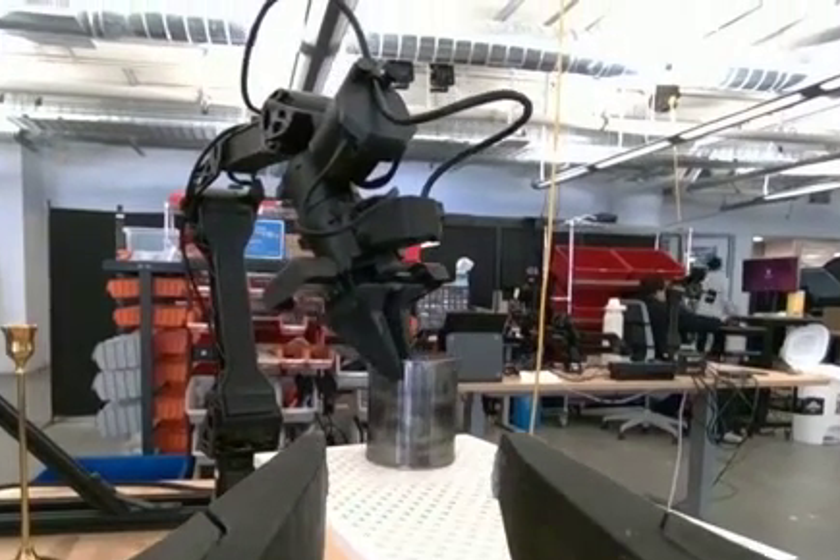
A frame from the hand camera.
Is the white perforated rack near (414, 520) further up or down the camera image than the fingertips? down
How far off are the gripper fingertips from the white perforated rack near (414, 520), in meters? about 0.29 meters
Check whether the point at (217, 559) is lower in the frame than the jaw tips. yes
